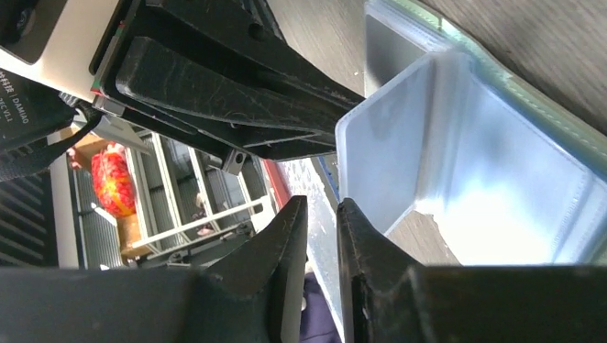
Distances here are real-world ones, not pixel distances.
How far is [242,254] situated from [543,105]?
9.4 centimetres

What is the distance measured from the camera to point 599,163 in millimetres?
100

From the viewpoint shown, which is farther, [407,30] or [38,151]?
[38,151]

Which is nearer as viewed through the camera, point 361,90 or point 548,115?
point 548,115

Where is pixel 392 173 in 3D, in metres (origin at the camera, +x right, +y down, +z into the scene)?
(0.037, 0.001, 0.162)

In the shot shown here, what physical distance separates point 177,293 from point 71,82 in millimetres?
157

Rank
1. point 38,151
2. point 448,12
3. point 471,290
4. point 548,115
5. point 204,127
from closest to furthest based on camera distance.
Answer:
1. point 471,290
2. point 548,115
3. point 448,12
4. point 204,127
5. point 38,151

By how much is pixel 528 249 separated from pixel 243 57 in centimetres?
13.4

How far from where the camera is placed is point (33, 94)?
20.2 cm

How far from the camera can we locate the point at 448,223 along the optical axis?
18.6 centimetres

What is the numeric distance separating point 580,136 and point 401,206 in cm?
8.9

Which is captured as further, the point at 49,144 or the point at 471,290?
the point at 49,144

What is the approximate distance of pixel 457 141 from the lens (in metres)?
0.156

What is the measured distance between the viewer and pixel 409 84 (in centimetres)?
13.8

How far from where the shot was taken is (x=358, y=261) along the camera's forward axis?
8.5 centimetres

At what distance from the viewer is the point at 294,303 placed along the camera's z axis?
108 millimetres

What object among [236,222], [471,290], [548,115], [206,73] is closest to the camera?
[471,290]

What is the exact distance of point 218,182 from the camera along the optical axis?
14.266 feet

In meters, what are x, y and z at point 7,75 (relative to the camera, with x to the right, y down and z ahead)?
(-0.138, -0.045, 0.191)

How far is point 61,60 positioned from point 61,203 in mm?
4721

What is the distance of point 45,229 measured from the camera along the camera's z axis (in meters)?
4.010

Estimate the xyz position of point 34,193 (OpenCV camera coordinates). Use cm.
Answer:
(-261.7, 21.4, 402.0)

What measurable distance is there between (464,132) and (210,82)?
0.104m
